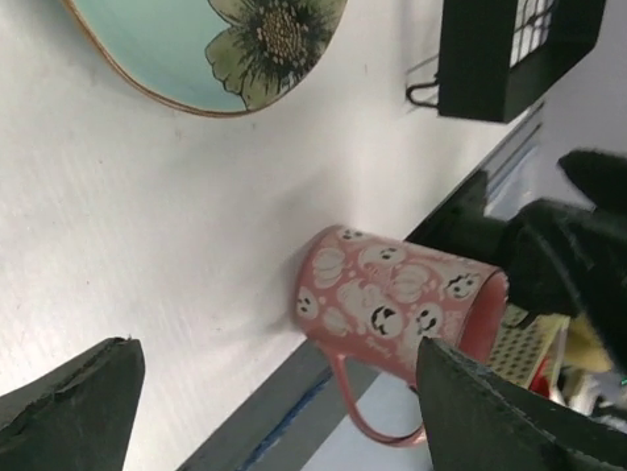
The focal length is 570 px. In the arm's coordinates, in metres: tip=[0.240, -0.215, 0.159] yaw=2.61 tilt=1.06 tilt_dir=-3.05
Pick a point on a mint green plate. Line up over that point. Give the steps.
Mint green plate: at (210, 29)
Where the gripper would land: (18, 256)
Error right in the picture ~ 0.096 m
Error up in the picture ~ 0.084 m
Picture right, in the arm's axes = (cos(yaw), sin(yaw)) = (cos(2.61), sin(2.61)) = (-0.862, 0.507)
Picture up, in the arm's axes = (-sin(yaw), cos(yaw)) = (-0.507, -0.862)
Move = error right * picture right + error up * picture up = 0.096 * (-0.862, 0.507) + 0.084 * (-0.507, -0.862) = (-0.125, -0.024) m
Target = tip + move = (0.240, -0.215) + (-0.125, -0.024) = (0.115, -0.239) m
Length of the move = sqrt((-0.125)**2 + (-0.024)**2) = 0.127 m
Lined up before moving (within 0.02 m)? 0.127 >= 0.02, so no
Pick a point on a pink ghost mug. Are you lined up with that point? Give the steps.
Pink ghost mug: at (387, 293)
Where the gripper would land: (18, 256)
Error right in the picture ~ 0.191 m
Error up in the picture ~ -0.062 m
Picture right, in the arm's axes = (cos(yaw), sin(yaw)) = (cos(2.61), sin(2.61)) = (-0.862, 0.507)
Picture up, in the arm's axes = (-sin(yaw), cos(yaw)) = (-0.507, -0.862)
Move = error right * picture right + error up * picture up = 0.191 * (-0.862, 0.507) + (-0.062) * (-0.507, -0.862) = (-0.133, 0.150) m
Target = tip + move = (0.240, -0.215) + (-0.133, 0.150) = (0.107, -0.065) m
Length of the move = sqrt((-0.133)**2 + 0.150**2) = 0.200 m
Lined up (within 0.02 m)? 0.200 >= 0.02, so no
